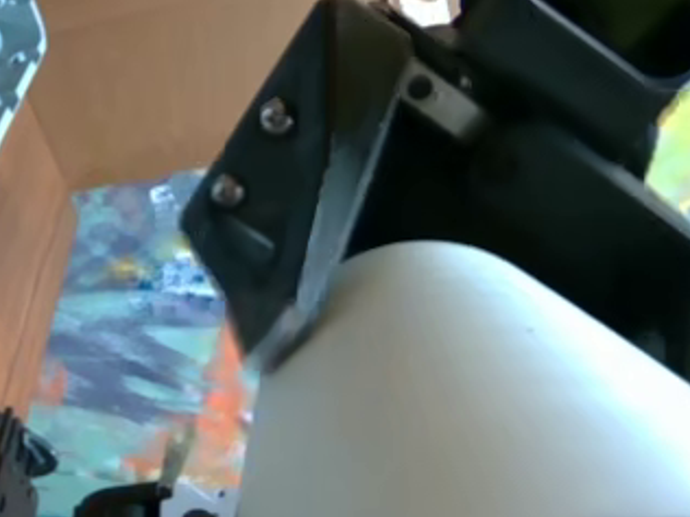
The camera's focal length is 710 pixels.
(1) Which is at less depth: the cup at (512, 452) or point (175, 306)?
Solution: From the camera's viewpoint, the closer of the cup at (512, 452) and point (175, 306) is the cup at (512, 452).
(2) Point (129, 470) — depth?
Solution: In this image, the depth of point (129, 470) is roughly 107.9 cm.
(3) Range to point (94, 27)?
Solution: The depth of point (94, 27) is 75.5 cm.
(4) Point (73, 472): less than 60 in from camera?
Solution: yes
